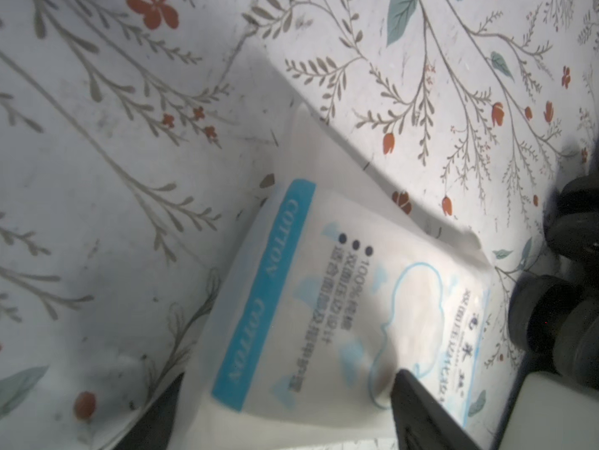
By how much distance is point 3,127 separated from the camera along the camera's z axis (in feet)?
0.236

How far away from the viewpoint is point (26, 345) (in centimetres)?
7.7

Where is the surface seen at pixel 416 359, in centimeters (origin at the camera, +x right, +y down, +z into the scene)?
(4.6, 4.9, 11.2)

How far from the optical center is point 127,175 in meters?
0.086

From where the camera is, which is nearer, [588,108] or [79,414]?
[79,414]

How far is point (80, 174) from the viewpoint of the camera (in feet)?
0.264

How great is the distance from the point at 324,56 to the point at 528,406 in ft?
0.864

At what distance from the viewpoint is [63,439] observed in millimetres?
82

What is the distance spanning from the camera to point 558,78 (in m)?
0.229

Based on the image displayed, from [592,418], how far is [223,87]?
0.923 feet

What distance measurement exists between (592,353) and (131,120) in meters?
0.276

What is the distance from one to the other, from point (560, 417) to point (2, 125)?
0.318 m

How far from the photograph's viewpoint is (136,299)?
90mm

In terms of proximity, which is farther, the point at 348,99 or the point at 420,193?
the point at 420,193

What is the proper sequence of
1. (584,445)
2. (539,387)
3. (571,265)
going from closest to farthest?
(584,445)
(539,387)
(571,265)

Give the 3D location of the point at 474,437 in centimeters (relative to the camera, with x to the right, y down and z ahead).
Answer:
(12.3, 14.0, 20.2)

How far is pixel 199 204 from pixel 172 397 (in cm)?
5.6

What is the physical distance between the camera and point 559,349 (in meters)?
0.184

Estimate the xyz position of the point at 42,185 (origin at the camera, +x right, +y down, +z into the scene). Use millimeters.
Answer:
(-71, -10, 76)

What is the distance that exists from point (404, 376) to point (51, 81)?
130 mm

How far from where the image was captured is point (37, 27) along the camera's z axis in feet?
0.242

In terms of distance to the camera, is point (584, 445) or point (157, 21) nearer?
point (157, 21)

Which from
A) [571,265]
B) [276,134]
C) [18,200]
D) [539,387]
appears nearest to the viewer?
[18,200]
